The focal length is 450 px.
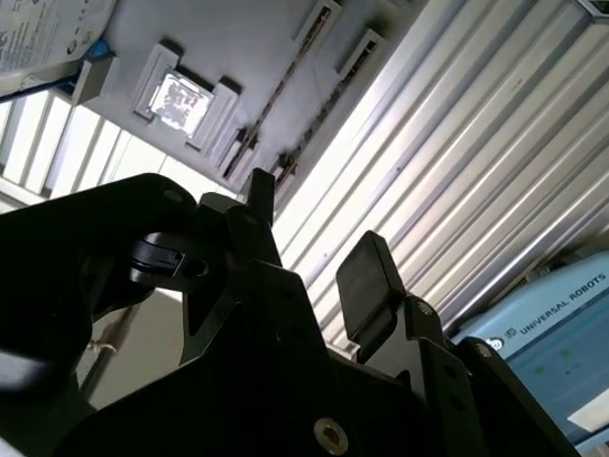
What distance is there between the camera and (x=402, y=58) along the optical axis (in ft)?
1.040

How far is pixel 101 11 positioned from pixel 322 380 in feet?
0.959

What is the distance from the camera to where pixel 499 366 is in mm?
108

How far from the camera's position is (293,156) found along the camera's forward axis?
0.343m

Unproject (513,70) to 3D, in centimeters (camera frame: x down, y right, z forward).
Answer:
(-11.2, 14.8, 32.0)

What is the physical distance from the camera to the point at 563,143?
345 mm

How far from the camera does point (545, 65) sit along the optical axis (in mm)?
319

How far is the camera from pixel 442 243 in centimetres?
38.8

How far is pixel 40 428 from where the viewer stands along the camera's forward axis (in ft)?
0.195

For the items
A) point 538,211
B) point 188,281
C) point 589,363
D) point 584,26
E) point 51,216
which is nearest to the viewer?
point 51,216

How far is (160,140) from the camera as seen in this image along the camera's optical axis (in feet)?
1.109

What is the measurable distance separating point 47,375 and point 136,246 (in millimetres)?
36

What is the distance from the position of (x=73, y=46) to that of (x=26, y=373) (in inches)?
10.46

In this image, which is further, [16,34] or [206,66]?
[206,66]

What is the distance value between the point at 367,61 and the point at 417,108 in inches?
2.45

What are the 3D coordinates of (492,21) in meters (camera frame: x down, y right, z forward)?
(-0.140, 0.128, 0.305)

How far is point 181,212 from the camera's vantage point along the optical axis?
103 mm

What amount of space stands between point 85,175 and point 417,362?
344 mm

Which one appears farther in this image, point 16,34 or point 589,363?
point 589,363

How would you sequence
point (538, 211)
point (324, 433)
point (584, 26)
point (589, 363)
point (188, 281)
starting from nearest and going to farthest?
point (324, 433)
point (188, 281)
point (584, 26)
point (538, 211)
point (589, 363)

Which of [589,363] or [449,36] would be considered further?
[589,363]

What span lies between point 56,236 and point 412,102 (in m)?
0.297

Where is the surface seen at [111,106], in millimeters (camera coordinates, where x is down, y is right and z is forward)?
(-91, -143, 326)
